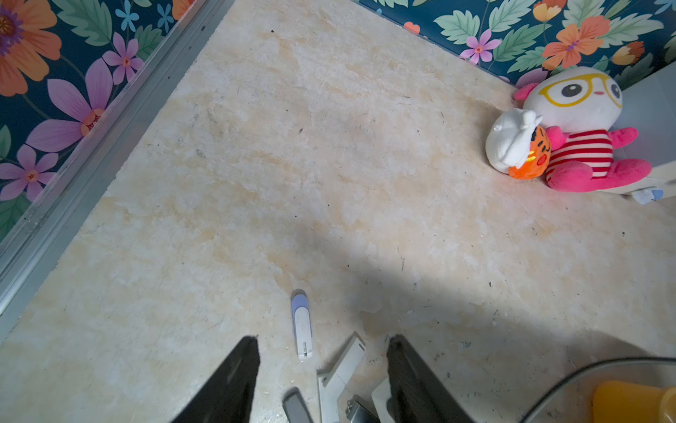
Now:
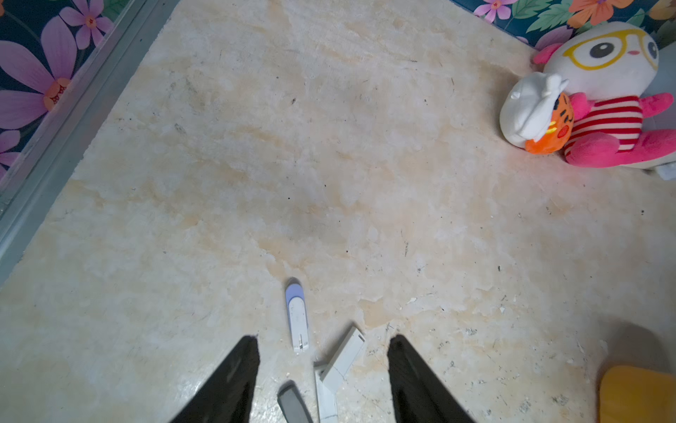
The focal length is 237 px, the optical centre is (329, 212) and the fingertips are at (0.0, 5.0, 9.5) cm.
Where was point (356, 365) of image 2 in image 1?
[357, 374]
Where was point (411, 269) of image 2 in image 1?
[408, 283]
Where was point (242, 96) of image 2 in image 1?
[255, 126]
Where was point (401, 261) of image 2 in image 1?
[398, 276]
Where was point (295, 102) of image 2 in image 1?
[302, 131]
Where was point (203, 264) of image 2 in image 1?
[217, 274]
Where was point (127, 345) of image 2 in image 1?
[146, 349]
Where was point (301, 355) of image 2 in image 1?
[305, 363]
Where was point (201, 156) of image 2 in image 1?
[218, 177]
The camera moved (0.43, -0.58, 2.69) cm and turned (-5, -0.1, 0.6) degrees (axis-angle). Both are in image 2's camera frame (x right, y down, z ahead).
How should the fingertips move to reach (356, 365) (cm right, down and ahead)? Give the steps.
Match in image 1: (357, 374)
Lens distortion: small
Without the rotation = (357, 374) rotated by (5, 0.1, -0.6) degrees = (357, 345)
Disparity in y = 345 - 365 = -20 px
Pixels from centre = 345 - 212 = 133 px
Depth = (focal length · move down - pixels from centre · move ahead) / disparity = (237 · (-0.58) - 133 · 2.69) / (-20) = (-137.46 - 357.77) / (-20) = -495.23 / (-20) = 24.8 cm
Right of the camera ≈ 2.9 cm
Down from the camera ≈ 15.0 cm
From the fingertips = (right, down, depth) - fingertips = (2.9, 15.0, 24.8) - (0.0, 5.0, 9.5) = (2.9, 10.0, 15.3) cm
Between the fingers? no
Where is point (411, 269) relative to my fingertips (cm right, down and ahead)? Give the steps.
Match in image 1: (408, 283)
Lens distortion: small
Without the rotation = (408, 283) rotated by (5, 0.1, -0.6) degrees = (407, 260)
Disparity in y = 260 - 269 = -9 px, too small to triangulate
Depth by eye ≈ 27.3 cm
Right of the camera ≈ 9.5 cm
Down from the camera ≈ 6.2 cm
From the fingertips = (right, down, depth) - fingertips = (9.5, 6.2, 27.3) - (0.0, 5.0, 9.5) = (9.5, 1.2, 17.8) cm
Between the fingers? no
